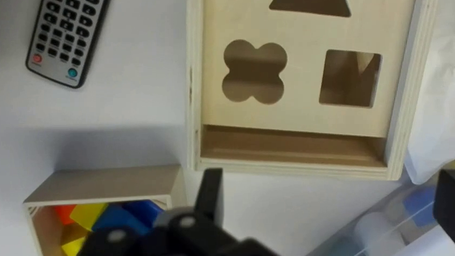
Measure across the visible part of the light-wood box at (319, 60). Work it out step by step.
True size ~ 14.4 cm
Edge pixels: (188, 59), (425, 61)
Apparent size = sqrt((425 - 188)**2 + (61 - 59)**2) = 237 px
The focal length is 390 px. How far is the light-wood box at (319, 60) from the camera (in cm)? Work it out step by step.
Depth = focal length * true size / apparent size = 390 * 14.4 / 237 = 23.7 cm
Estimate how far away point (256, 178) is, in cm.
41.5
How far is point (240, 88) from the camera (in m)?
0.251
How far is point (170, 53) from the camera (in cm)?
35.5
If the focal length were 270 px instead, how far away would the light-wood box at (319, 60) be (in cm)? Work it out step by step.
Depth = focal length * true size / apparent size = 270 * 14.4 / 237 = 16.4 cm
